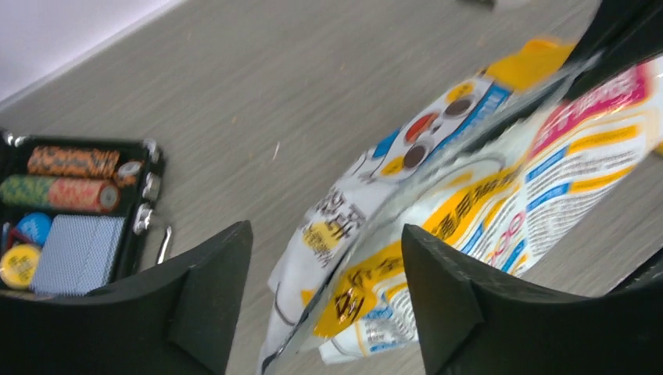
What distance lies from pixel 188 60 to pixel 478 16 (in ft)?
1.452

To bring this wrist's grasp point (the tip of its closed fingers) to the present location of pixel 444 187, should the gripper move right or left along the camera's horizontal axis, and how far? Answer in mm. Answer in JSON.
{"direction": "right", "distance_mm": 60}

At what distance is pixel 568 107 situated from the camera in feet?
0.636

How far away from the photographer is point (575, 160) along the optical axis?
0.221 metres

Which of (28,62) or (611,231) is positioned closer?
(611,231)

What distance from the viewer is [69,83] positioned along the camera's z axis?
528mm

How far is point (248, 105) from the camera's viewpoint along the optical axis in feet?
1.585

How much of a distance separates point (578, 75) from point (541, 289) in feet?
0.405

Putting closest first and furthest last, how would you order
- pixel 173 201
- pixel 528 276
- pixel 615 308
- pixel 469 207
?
pixel 615 308 → pixel 469 207 → pixel 528 276 → pixel 173 201

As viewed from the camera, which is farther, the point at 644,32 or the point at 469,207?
the point at 469,207

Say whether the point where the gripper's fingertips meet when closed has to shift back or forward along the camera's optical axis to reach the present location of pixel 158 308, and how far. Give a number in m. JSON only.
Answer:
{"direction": "back", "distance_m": 0.081}

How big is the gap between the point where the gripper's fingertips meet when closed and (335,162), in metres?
0.299

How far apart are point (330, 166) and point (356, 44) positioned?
197 mm

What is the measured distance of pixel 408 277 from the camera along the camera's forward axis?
0.446 ft

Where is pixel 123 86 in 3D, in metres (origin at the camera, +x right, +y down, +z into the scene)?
(-0.320, -0.157, 0.516)

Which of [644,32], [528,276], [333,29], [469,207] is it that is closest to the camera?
[644,32]

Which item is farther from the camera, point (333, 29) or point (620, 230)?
point (333, 29)

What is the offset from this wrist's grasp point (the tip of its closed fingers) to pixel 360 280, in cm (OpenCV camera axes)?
(1.9, 3.3, 4.1)

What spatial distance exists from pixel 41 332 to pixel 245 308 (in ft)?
1.240

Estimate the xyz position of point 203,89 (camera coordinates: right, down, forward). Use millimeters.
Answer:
(-189, -147, 499)

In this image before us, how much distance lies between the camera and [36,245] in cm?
42.5

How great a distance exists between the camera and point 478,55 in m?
0.473

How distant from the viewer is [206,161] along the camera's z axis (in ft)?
1.514

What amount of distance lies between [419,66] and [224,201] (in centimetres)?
32.7

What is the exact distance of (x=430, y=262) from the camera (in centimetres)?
10.5

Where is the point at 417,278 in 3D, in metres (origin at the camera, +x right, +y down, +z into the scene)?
(0.031, 0.032, 0.121)

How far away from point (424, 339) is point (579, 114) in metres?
0.174
